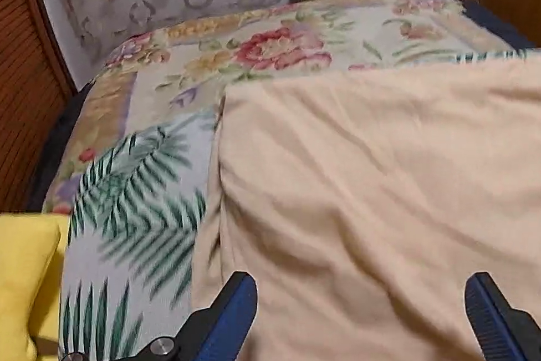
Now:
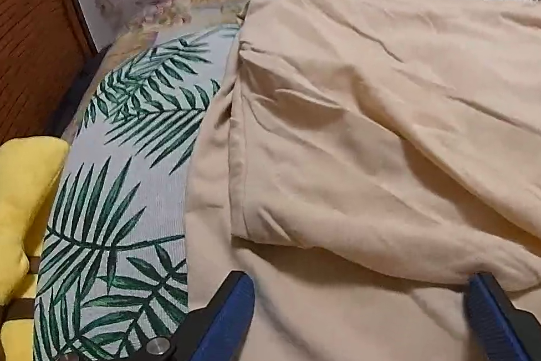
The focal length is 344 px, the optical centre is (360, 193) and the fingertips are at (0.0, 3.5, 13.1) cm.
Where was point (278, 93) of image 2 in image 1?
[265, 239]
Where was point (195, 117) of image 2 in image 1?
[184, 240]
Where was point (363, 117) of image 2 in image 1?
[350, 265]
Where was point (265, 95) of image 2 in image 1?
[252, 237]
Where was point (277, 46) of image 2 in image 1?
[260, 174]
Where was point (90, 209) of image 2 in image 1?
[99, 339]
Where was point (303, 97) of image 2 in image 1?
[290, 251]
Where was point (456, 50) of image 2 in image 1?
[440, 155]
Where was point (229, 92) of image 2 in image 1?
[215, 218]
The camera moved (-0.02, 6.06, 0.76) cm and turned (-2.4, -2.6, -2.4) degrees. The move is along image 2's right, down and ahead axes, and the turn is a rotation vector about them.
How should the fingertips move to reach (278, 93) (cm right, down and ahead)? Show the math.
Same point in image 1: (265, 239)
Lens distortion: small
With the camera's turn undone = (265, 239) rotated by (2.4, 2.6, 2.4) degrees = (280, 220)
Disparity in y = 220 - 93 = 127 px
Pixels from centre = 220 - 193 = 27 px
Depth = (focal length * move down - pixels from centre * move ahead) / disparity = (344 * 6.06 - 27 * 0.76) / 127 = (2084.64 - 20.52) / 127 = 2064.12 / 127 = 16.3 cm
Right of the camera ~ -4.0 cm
Down from the camera ~ -4.9 cm
From the fingertips = (right, down, depth) - fingertips = (-4.0, -4.9, 16.3) - (0.0, 3.5, 13.1) = (-4.0, -8.4, 3.2) cm
Would closing now pinch that exact spot? no
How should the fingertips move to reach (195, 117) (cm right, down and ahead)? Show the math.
Same point in image 1: (184, 240)
Lens distortion: too large to triangulate
Depth ~ 17.8 cm
Right of the camera ~ -9.5 cm
Down from the camera ~ -4.3 cm
From the fingertips = (right, down, depth) - fingertips = (-9.5, -4.3, 17.8) - (0.0, 3.5, 13.1) = (-9.5, -7.8, 4.7) cm
Would closing now pinch that exact spot? no
